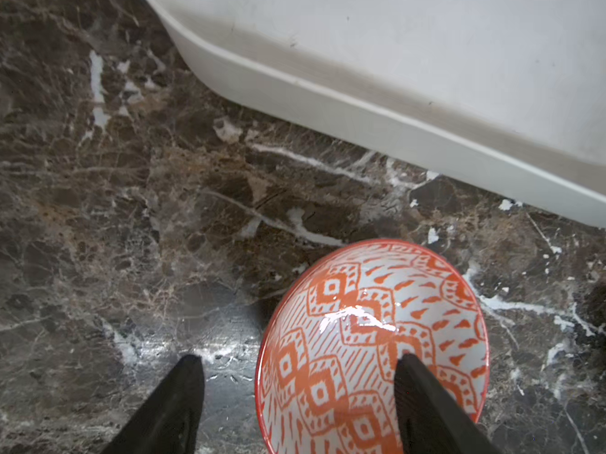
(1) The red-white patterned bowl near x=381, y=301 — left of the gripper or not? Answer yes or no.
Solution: No.
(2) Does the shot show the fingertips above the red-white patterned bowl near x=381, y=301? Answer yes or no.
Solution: No.
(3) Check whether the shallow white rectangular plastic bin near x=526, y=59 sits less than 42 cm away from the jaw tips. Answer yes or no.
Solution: Yes.
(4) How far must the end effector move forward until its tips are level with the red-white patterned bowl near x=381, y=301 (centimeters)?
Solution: 8.1 cm.
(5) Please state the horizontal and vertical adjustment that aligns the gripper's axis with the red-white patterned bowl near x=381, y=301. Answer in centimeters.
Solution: 5.3 cm right; 5.0 cm down.
